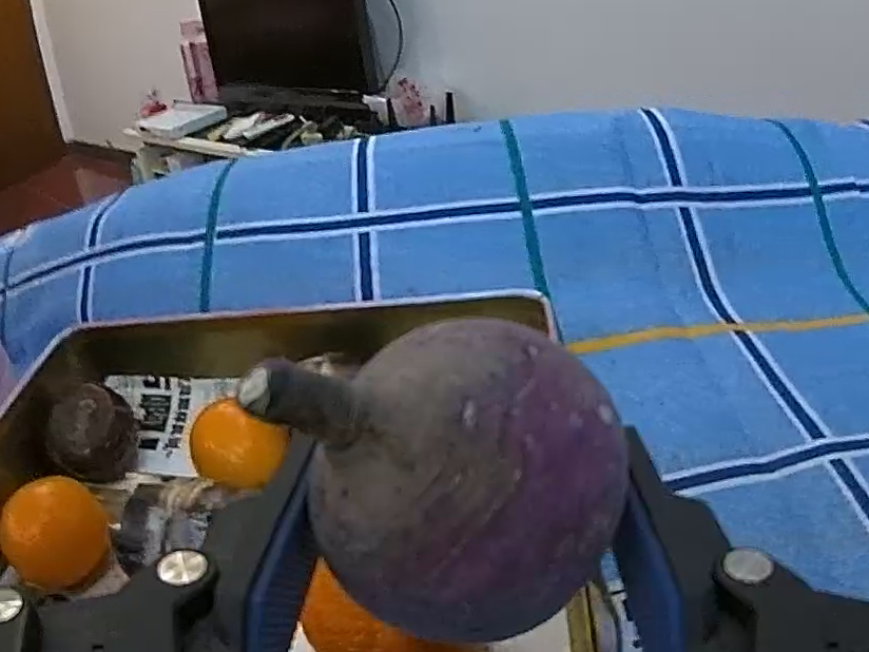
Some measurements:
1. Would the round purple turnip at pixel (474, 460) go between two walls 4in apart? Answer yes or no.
yes
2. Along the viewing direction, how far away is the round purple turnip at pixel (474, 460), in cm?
8.7cm
